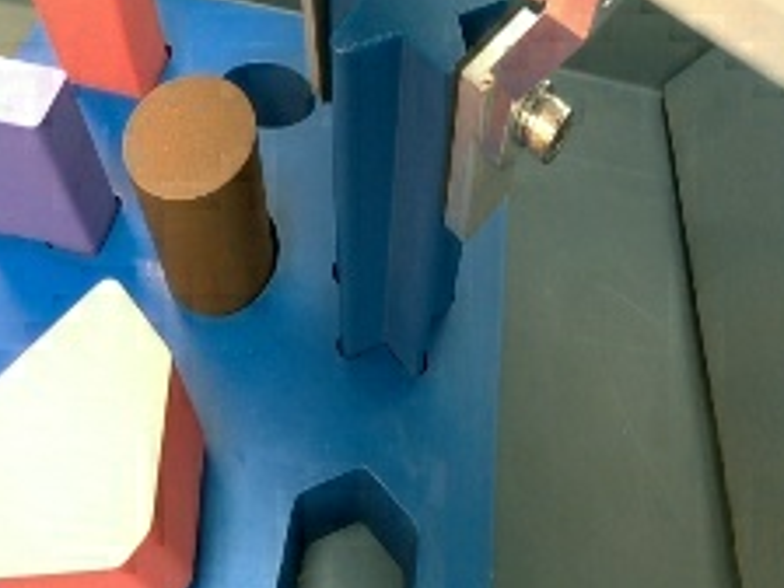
required jaw opening for the brown cylinder at pixel column 190, row 145 (m): 0.035
camera-to-brown cylinder at pixel column 190, row 145 distance (m): 0.166
